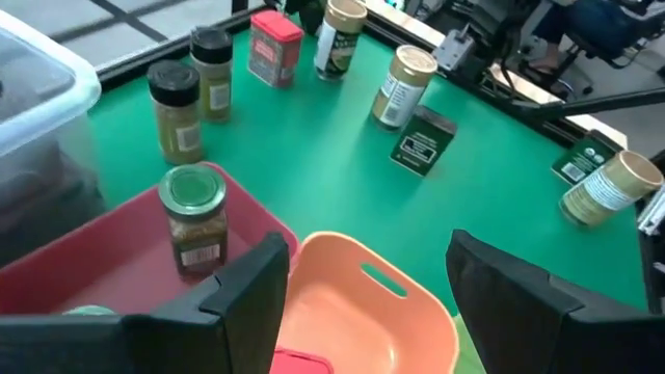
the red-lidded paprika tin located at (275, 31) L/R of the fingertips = Left.
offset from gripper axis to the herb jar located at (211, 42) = Left 14.3 centimeters, up 8.2 centimeters.
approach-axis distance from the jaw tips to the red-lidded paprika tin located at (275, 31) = 39.1 centimeters.
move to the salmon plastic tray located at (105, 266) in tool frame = Left 20.4 centimeters, down 10.1 centimeters, forward 14.4 centimeters.
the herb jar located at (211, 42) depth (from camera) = 35.5 centimeters.
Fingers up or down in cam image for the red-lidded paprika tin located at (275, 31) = Up.
